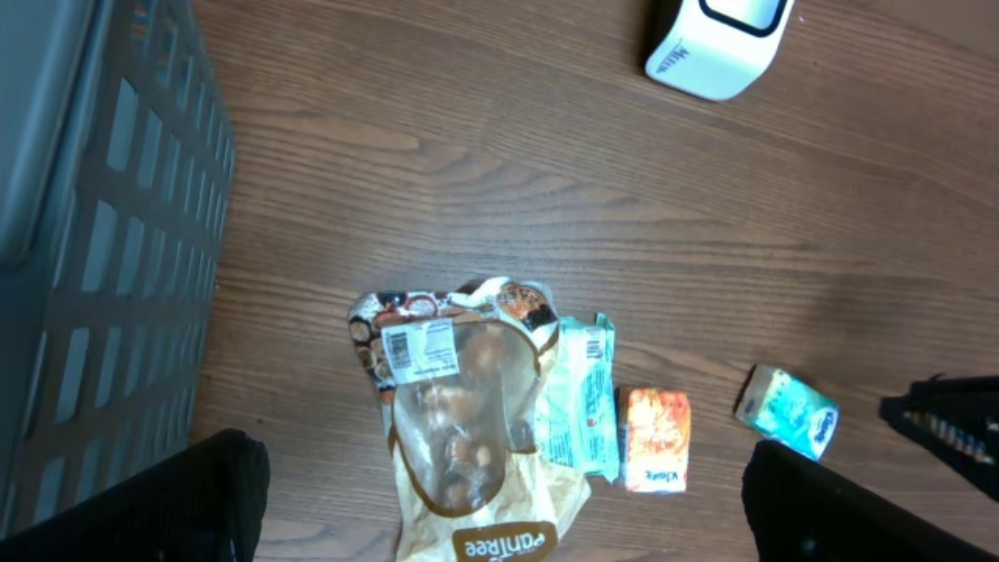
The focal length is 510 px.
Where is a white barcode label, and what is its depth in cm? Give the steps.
Pixel: (417, 344)
Edge pixels: (386, 356), (453, 346)
Apparent size = √((453 − 386)² + (356 − 346)²) = 68 px
Real size ≈ 4.7 cm
Depth = focal length × real size ÷ apparent size = 510 × 4.7 ÷ 68 = 35.2 cm
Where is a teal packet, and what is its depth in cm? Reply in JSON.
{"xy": [792, 414], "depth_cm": 40.5}
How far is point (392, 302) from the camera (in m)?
0.351
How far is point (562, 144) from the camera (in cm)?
41.4
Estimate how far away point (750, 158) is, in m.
0.459
